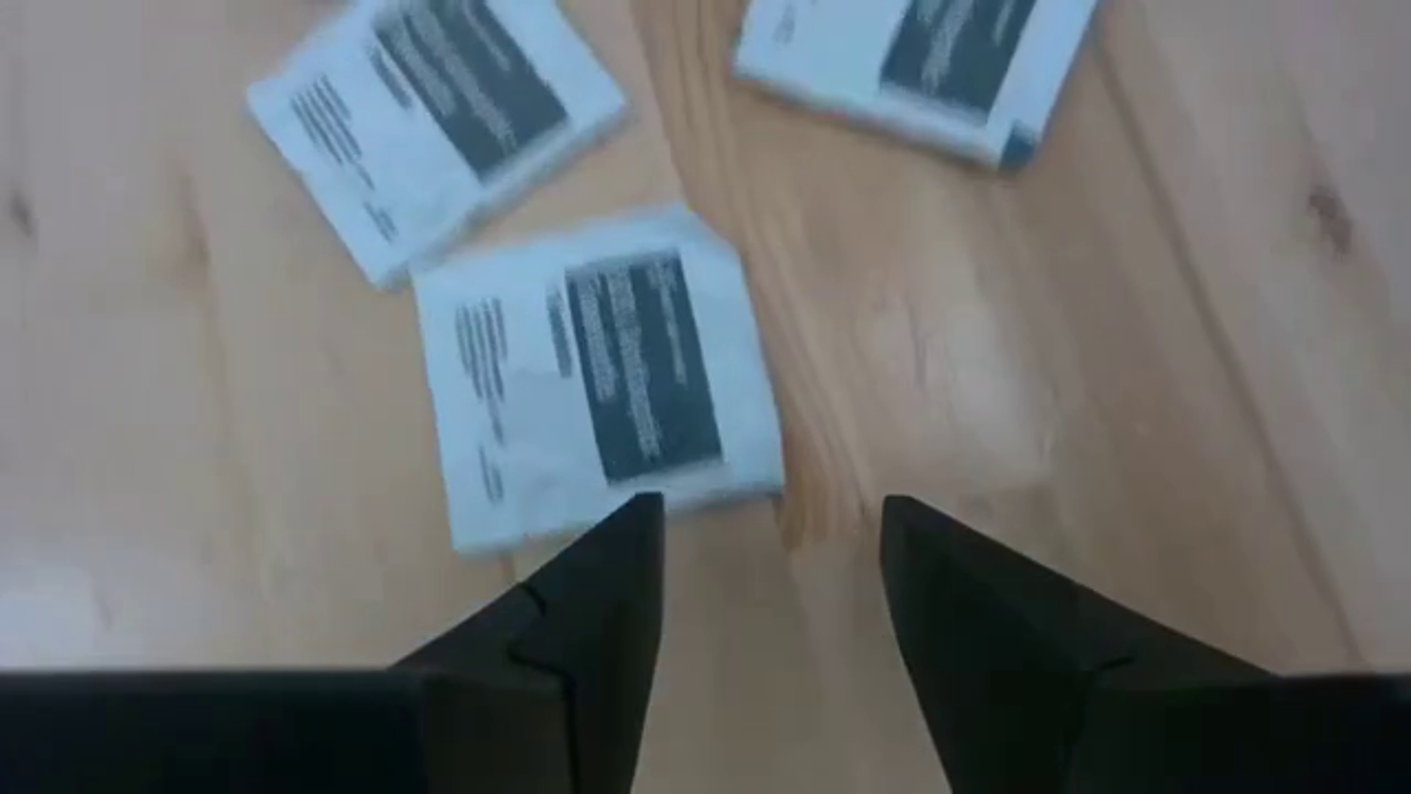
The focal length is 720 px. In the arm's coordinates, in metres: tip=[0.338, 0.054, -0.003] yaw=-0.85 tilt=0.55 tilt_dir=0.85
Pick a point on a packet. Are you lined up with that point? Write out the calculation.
Packet: at (596, 378)
Spot straight below the gripper: (779, 522)
Error right in the picture ≈ -0.030 m
Error up in the picture ≈ 0.024 m
Picture right, in the arm's axes = (cos(yaw), sin(yaw)) = (cos(-0.85), sin(-0.85)) = (0.660, -0.751)
Picture up, in the arm's axes = (-sin(yaw), cos(yaw)) = (0.751, 0.660)
Move = error right × picture right + error up × picture up = -0.030 × (0.660, -0.751) + 0.024 × (0.751, 0.660) = (-0.002, 0.038) m
New position = tip + move = (0.338, 0.054) + (-0.002, 0.038) = (0.336, 0.092) m
Distance to move = √((-0.002)² + 0.038²) = 0.038 m
Lined up (within 0.02 m)? 0.038 ≥ 0.02, so no
